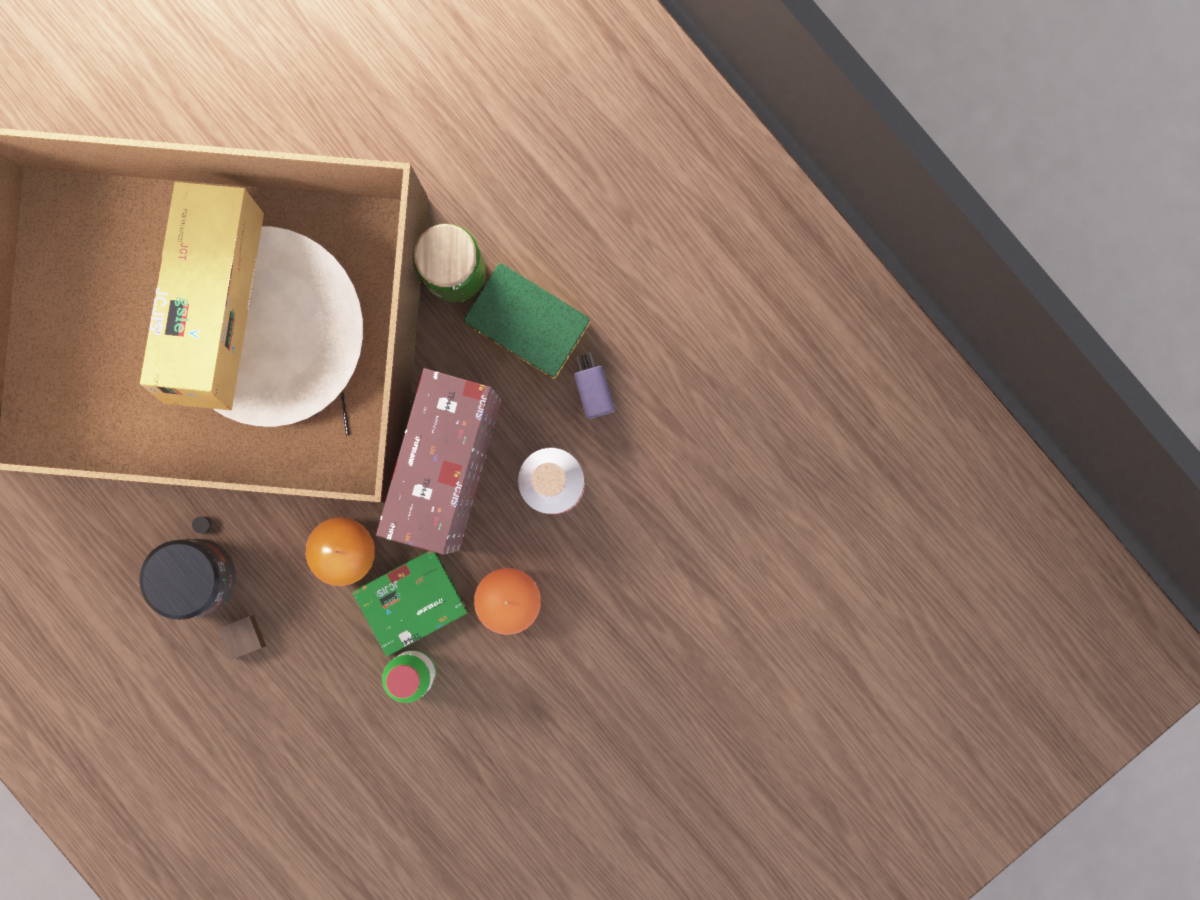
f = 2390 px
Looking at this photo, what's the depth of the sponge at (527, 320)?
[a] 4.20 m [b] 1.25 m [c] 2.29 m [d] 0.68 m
c
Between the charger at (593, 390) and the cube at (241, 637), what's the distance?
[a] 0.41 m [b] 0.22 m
a
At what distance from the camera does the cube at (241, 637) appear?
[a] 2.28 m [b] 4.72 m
a
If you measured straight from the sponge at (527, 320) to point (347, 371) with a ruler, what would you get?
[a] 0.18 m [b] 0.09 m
a
